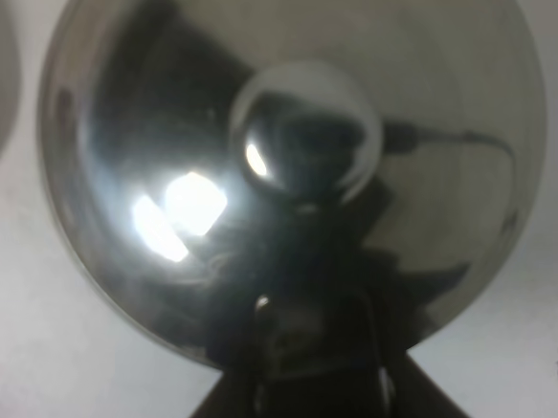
(1) Measure the straight-line distance from the surface at (135, 360) to the surface at (452, 310).
a) 11 cm
b) 5 cm
c) 22 cm
d) 2 cm
Solution: a
(2) Guess how far the surface at (452, 310) is from the lens.
a) 75 cm
b) 38 cm
c) 19 cm
d) 10 cm
Solution: c
(3) Distance from the surface at (69, 266) to the surface at (58, 6)?
a) 4 cm
b) 8 cm
Solution: b
(4) How far into the scene is the surface at (135, 360), counting from the camera?
a) 11 cm
b) 20 cm
Solution: b
(5) Range to the surface at (59, 28)?
a) 3 cm
b) 9 cm
c) 18 cm
d) 5 cm
Solution: c
(6) Depth estimate for the surface at (69, 266), please.
a) 19 cm
b) 103 cm
c) 59 cm
d) 34 cm
Solution: a
